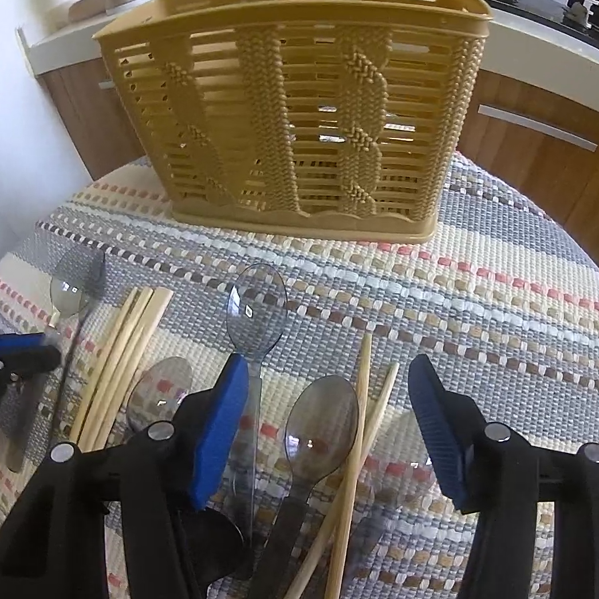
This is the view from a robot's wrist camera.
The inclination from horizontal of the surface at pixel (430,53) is 84 degrees.
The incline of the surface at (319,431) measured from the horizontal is 1 degree.
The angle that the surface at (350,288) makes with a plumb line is 90 degrees.
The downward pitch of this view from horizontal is 62 degrees.
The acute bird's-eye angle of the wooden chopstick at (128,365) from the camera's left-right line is 71 degrees.
